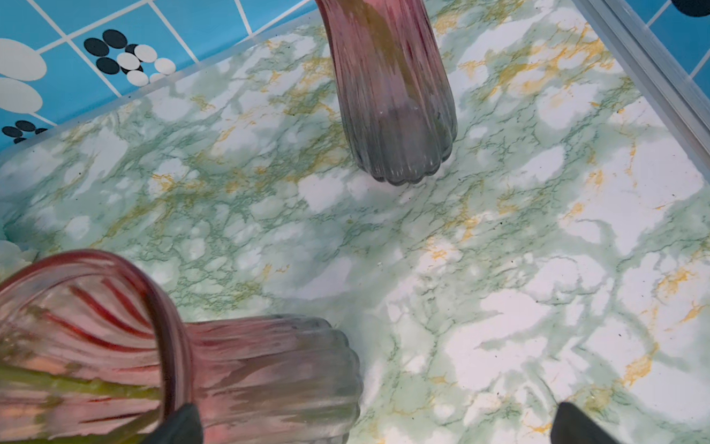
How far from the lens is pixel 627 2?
15.68 inches

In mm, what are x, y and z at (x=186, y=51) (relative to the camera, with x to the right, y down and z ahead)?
(-227, -216, 492)

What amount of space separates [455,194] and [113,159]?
0.404m

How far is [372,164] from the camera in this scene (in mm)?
318

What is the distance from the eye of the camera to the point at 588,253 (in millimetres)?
283

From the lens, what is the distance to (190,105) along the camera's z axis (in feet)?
1.460

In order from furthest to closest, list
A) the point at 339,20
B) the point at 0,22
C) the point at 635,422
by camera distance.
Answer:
the point at 0,22 → the point at 635,422 → the point at 339,20

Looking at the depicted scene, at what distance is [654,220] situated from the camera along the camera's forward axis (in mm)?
279

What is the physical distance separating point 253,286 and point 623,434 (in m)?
0.305

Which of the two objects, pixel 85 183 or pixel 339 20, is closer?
pixel 339 20

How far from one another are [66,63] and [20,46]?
4.3 centimetres

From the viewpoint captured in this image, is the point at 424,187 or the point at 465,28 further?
the point at 465,28

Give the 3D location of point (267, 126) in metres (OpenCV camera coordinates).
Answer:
(-0.096, -0.100, 0.404)

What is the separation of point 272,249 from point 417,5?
231 millimetres

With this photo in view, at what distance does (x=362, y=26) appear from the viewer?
209 mm

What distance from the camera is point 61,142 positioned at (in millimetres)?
479

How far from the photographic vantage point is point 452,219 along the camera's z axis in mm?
318

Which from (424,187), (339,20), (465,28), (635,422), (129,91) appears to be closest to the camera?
(339,20)

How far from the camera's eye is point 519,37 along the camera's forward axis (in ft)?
1.212

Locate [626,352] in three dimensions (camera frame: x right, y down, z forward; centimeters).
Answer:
(19.7, 8.8, 25.5)

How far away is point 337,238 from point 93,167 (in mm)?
328

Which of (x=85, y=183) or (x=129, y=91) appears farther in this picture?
(x=129, y=91)

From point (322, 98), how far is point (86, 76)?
0.341 m
